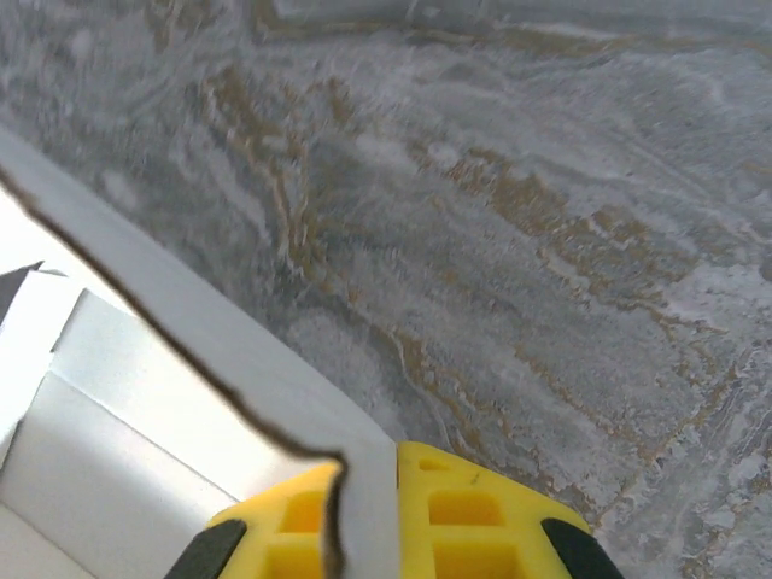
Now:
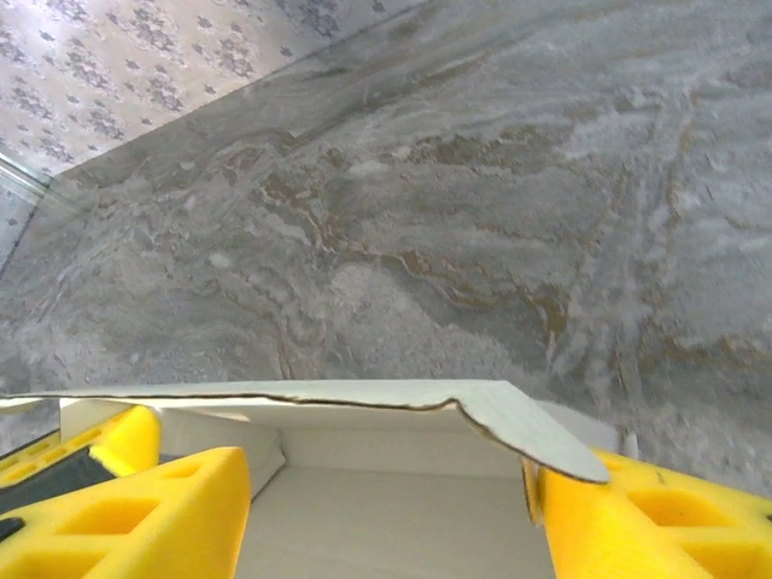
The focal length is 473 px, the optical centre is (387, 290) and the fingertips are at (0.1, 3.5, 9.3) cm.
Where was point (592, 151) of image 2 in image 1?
[705, 319]
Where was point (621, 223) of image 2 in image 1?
[698, 452]
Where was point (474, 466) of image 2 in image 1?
out of view
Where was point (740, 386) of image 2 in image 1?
out of view
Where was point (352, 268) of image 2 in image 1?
[325, 321]
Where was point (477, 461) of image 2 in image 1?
out of view
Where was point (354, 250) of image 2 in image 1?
[333, 291]
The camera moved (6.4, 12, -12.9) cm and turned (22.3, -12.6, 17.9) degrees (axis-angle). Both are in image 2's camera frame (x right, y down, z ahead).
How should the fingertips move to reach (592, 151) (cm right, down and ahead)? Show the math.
In image 1: (705, 319)
Lens distortion: small
Corrected for the turn = (705, 319) rotated by (-22.3, 12.6, -17.9) degrees = (940, 389)
Disparity in x = 940 - 592 = 348 px
Pixels from centre = 940 - 387 = 553 px
Depth = (focal length · move right - pixels from centre · move ahead) / disparity = (473 · 6.4 - 553 · (-12.9)) / 348 = (3027.2 - (-7133.7)) / 348 = 10160.9 / 348 = 29.2 cm
Right of the camera = (x - centre x) · depth / focal length = (592 - 387) · 29.2 / 473 = 12.7 cm
Down from the camera = (y - centre y) · depth / focal length = (151 - 290) · 29.2 / 473 = -8.6 cm
From the fingertips = (right, down, depth) - fingertips = (12.7, -8.6, 29.2) - (0.1, 3.5, 9.3) = (12.6, -12.1, 19.9) cm
Between the fingers? no
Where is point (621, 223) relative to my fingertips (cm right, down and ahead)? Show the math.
In image 1: (698, 452)
Lens distortion: small
Corrected for the turn = (698, 452) rotated by (-22.3, 12.6, -17.9) degrees = (1074, 585)
Disparity in x = 1074 - 621 = 453 px
Pixels from centre = 1074 - 387 = 687 px
Depth = (focal length · move right - pixels from centre · move ahead) / disparity = (473 · 6.4 - 687 · (-12.9)) / 453 = (3027.2 - (-8862.3)) / 453 = 11889.5 / 453 = 26.2 cm
Right of the camera = (x - centre x) · depth / focal length = (621 - 387) · 26.2 / 473 = 13.0 cm
Down from the camera = (y - centre y) · depth / focal length = (223 - 290) · 26.2 / 473 = -3.7 cm
From the fingertips = (right, down, depth) - fingertips = (13.0, -3.7, 26.2) - (0.1, 3.5, 9.3) = (12.9, -7.2, 16.9) cm
Between the fingers? no
